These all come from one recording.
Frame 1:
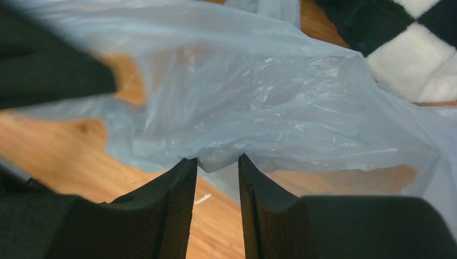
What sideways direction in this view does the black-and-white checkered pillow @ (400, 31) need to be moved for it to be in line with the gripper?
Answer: left
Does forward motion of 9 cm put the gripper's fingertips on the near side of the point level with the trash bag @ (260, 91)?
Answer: no
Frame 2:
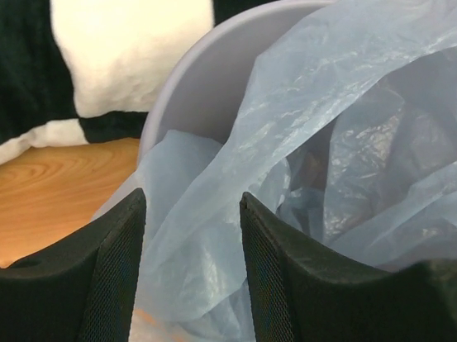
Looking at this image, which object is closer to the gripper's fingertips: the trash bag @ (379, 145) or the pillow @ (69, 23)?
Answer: trash bag
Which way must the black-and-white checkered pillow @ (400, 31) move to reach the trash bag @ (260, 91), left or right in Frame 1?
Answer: left
